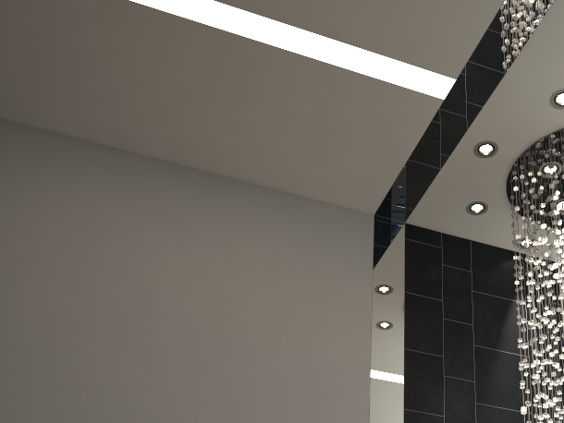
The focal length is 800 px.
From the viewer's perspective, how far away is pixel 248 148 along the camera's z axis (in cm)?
683

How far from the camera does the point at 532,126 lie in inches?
251

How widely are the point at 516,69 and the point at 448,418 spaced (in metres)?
2.65

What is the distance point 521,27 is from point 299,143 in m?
1.90

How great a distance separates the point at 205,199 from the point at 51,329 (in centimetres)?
173

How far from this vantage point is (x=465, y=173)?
6828 millimetres

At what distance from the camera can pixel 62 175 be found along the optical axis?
6671mm

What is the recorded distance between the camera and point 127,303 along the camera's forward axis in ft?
20.2

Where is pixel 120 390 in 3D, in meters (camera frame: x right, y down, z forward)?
(-1.17, 1.25, 5.73)

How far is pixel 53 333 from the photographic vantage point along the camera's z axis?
231 inches

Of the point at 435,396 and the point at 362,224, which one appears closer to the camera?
the point at 435,396

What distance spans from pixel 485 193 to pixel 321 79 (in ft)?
5.88

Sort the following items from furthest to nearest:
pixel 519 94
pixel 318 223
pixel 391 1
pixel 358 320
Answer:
pixel 318 223
pixel 358 320
pixel 519 94
pixel 391 1

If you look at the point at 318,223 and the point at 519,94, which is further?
the point at 318,223

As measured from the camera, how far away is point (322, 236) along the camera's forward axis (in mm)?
7040

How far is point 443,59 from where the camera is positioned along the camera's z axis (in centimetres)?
598

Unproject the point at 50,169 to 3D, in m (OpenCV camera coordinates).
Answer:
(-1.77, -0.28, 6.67)

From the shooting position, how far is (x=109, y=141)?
6.92m

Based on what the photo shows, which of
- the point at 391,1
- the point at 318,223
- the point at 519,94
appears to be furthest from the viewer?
the point at 318,223

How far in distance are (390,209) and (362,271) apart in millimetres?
659

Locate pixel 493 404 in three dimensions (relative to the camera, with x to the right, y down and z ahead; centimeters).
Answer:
(178, 157, 652)

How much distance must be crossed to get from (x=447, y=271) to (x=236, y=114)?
2269 mm

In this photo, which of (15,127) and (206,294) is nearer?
(206,294)
